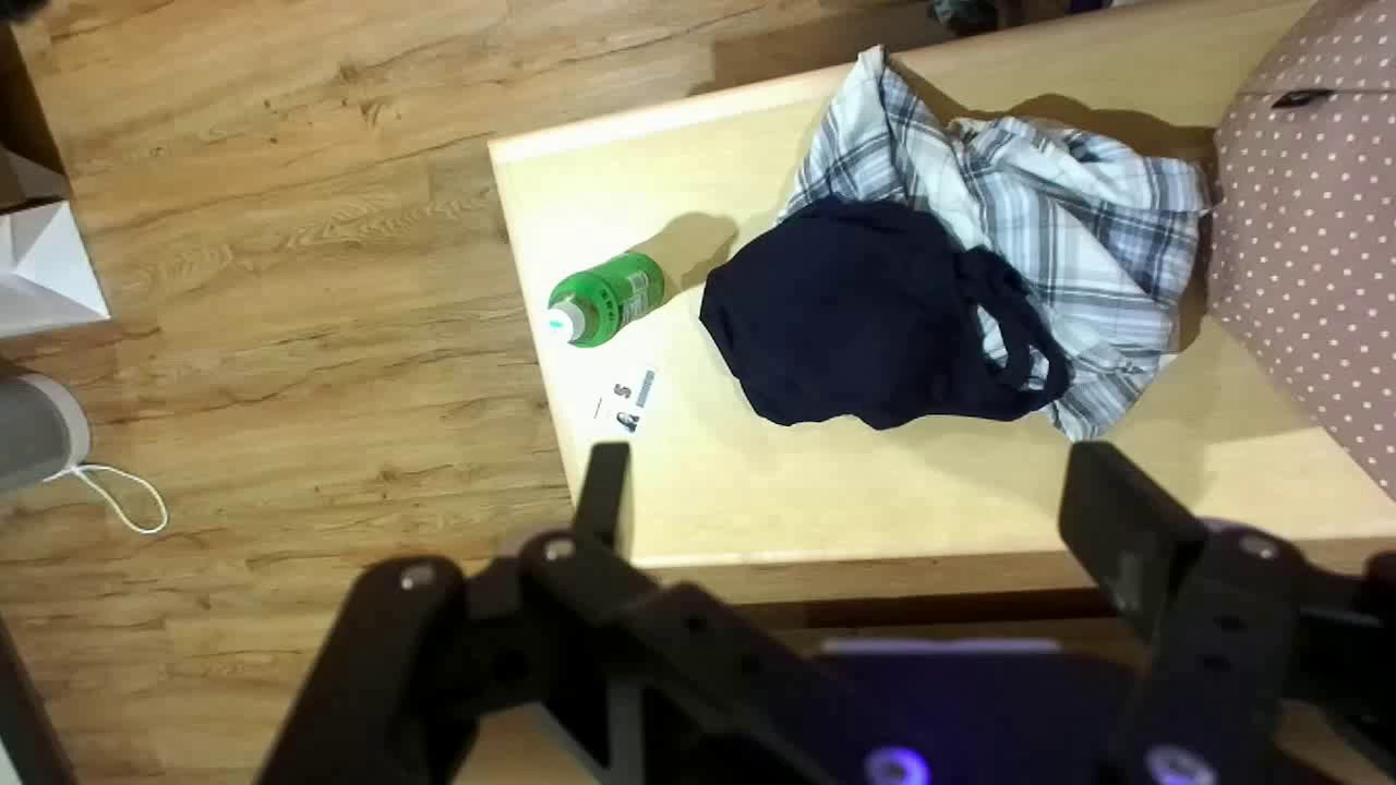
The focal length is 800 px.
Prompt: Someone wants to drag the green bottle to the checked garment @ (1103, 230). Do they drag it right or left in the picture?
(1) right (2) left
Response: 1

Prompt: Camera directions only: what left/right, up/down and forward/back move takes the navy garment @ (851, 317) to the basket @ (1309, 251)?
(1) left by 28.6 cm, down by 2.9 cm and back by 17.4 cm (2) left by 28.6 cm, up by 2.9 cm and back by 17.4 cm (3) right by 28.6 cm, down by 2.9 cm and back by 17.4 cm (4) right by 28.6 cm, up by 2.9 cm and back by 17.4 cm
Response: 4

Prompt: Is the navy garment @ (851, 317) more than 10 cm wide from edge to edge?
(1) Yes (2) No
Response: 1

